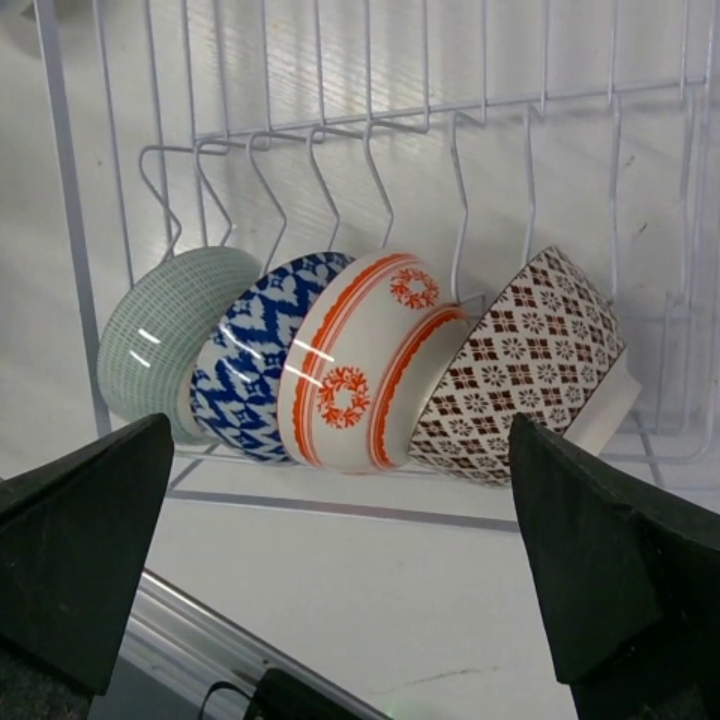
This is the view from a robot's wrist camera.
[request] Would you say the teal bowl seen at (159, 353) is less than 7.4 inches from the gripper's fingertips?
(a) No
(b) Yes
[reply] (b)
